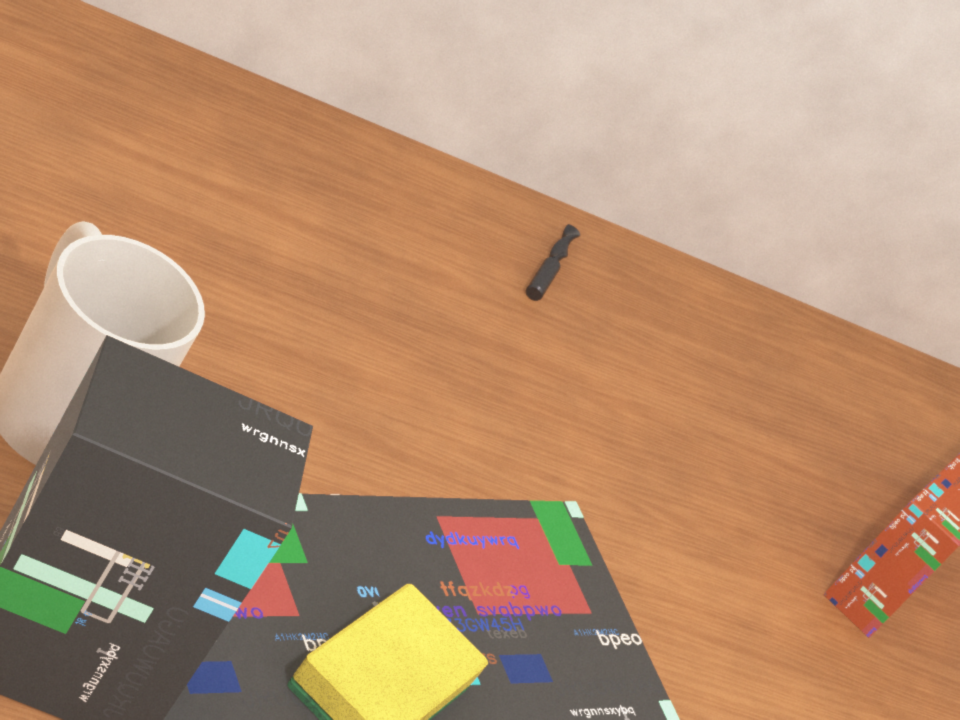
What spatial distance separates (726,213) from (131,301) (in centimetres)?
52.0

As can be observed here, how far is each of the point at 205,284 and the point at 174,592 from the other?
13.51 inches

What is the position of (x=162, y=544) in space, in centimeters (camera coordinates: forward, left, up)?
(87.2, 13.0, -7.6)

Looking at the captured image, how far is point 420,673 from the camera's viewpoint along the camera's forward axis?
1.04 m

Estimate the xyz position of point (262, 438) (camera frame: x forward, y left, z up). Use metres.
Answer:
(0.888, 0.091, -0.033)

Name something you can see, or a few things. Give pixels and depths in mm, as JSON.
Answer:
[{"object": "mug", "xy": [69, 341], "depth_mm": 999}]

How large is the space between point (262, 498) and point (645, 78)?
0.60 metres

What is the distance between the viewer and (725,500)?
1.30 meters

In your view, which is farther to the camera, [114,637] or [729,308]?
[729,308]

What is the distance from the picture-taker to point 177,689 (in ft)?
3.04

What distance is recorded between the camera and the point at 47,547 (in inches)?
34.58

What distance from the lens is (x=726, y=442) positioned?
1.34m

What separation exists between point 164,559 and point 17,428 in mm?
193

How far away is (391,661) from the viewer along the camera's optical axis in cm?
103.2

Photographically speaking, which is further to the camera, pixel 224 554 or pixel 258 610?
pixel 258 610

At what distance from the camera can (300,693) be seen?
1019mm

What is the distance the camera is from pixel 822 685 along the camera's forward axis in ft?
4.01
